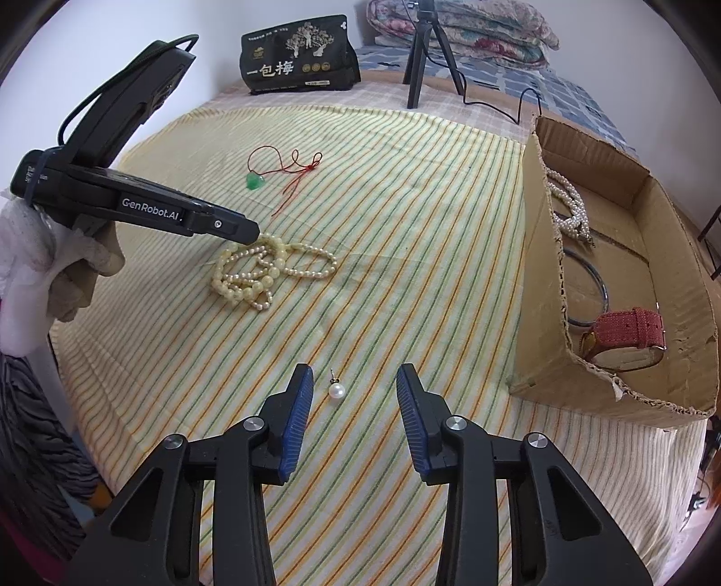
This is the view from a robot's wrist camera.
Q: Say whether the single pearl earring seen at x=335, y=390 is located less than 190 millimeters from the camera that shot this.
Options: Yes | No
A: Yes
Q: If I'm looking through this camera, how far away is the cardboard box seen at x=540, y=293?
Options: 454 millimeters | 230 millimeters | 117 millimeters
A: 117 millimeters
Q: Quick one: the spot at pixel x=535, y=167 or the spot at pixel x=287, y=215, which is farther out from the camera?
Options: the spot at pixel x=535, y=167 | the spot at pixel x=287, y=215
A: the spot at pixel x=287, y=215
